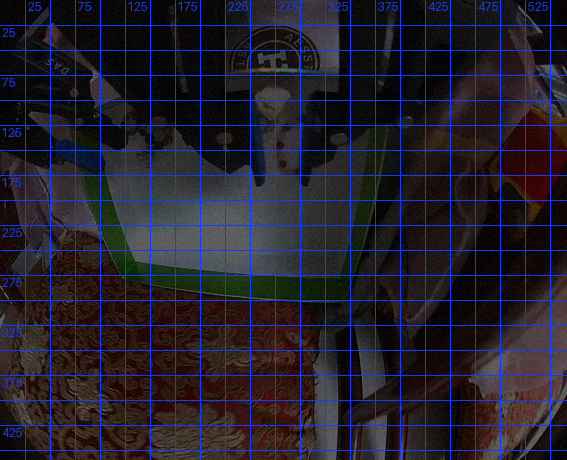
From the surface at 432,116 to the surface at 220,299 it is 252 mm.
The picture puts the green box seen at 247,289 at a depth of 227 mm.
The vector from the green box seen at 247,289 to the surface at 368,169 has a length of 168 mm.
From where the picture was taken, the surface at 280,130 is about 193 mm away.
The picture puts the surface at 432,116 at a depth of 104 mm.
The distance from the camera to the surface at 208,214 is 248 mm.
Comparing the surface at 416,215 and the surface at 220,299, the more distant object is the surface at 220,299.
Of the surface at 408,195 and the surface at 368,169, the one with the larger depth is the surface at 368,169.
